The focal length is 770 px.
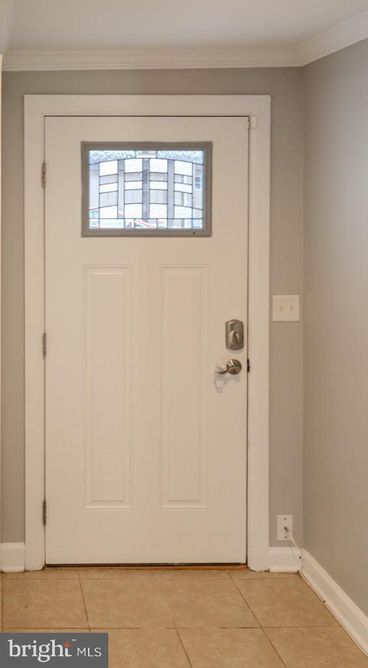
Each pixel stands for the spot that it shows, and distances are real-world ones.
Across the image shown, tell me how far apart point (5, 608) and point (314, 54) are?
266 cm

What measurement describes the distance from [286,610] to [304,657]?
1.29ft

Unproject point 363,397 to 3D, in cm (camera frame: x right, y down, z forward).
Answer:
(67, 24, 289)

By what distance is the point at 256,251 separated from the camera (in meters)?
3.51

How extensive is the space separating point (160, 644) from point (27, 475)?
1053mm

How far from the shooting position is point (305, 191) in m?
3.51

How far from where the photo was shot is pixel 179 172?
3510 millimetres

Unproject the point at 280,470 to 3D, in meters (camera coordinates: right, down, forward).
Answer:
(0.45, 0.63, 3.57)

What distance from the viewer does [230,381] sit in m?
3.55

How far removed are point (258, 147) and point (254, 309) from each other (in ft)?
2.40

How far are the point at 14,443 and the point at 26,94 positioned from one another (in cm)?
158

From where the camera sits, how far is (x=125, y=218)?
351 cm

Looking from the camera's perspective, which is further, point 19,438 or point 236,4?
point 19,438

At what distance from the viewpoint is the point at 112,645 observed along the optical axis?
110 inches

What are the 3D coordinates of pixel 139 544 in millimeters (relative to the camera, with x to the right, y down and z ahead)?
(-204, 975, 3566)

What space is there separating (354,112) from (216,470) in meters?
1.68

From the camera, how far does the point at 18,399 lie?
11.5 feet

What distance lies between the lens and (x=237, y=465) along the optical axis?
3564 mm

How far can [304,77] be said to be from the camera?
137 inches

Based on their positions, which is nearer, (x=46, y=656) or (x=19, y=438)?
(x=46, y=656)
